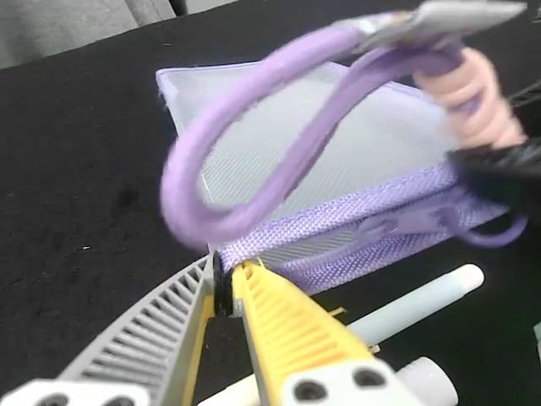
the depth at pixel <85, 287>? -> Approximately 20.0 cm
the depth at pixel <90, 126>? -> Approximately 26.5 cm
the depth at pixel <109, 335>? -> Approximately 8.8 cm
the depth at pixel <414, 201>? -> Approximately 13.3 cm
the depth at pixel <308, 349>? -> Approximately 8.2 cm
the depth at pixel <338, 353>? -> Approximately 8.2 cm
Estimate depth: pixel <30, 183>. -> Approximately 23.0 cm
